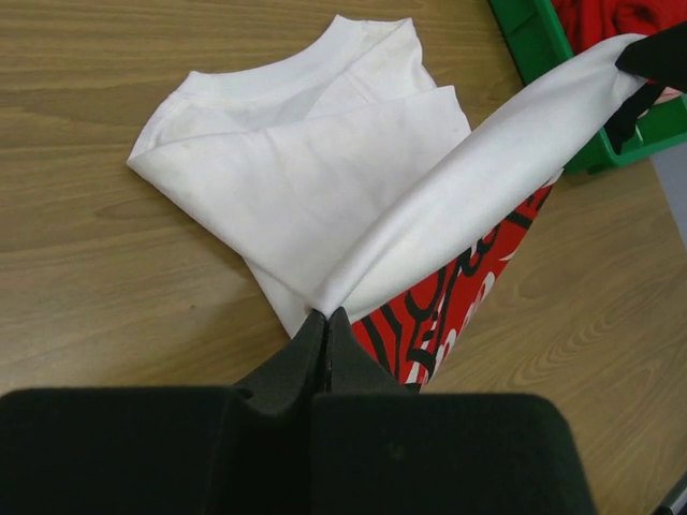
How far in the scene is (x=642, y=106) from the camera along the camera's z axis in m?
0.500

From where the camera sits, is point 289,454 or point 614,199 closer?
point 289,454

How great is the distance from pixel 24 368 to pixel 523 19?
20.98 inches

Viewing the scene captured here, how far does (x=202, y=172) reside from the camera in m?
0.266

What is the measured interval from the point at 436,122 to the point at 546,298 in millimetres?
205

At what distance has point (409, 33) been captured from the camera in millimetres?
399

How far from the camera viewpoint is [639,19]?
0.427 metres

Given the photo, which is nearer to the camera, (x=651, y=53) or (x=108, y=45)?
(x=651, y=53)

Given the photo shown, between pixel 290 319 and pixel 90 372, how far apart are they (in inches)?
4.57

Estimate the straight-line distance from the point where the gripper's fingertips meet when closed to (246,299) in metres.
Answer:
0.137

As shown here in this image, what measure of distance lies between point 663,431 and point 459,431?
1.911ft

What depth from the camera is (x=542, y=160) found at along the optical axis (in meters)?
0.194

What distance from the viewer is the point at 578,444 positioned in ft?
1.290

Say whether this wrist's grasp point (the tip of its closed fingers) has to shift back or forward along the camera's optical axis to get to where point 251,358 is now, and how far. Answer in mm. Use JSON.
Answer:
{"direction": "forward", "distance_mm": 117}

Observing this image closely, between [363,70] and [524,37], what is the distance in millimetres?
221

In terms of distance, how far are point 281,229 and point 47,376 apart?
155 millimetres

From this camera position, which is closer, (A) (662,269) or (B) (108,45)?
(B) (108,45)

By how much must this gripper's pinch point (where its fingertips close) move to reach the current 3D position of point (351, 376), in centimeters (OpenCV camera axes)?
(0.7, 0.4, -6.5)

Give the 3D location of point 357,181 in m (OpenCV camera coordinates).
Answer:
(0.009, -0.064, 0.334)

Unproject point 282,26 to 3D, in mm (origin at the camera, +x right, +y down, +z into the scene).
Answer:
(-51, -190, 334)

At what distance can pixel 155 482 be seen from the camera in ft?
0.095

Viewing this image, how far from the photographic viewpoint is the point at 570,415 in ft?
1.303

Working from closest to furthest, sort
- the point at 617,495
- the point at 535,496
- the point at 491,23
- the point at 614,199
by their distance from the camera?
the point at 535,496 < the point at 617,495 < the point at 491,23 < the point at 614,199

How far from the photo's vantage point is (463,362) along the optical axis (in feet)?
1.142

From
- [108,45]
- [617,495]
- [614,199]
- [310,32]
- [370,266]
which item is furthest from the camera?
[614,199]

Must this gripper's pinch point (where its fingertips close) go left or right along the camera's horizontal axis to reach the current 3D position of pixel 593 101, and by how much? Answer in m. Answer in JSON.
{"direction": "right", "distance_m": 0.141}

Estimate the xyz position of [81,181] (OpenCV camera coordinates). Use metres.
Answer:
(-0.154, -0.047, 0.241)
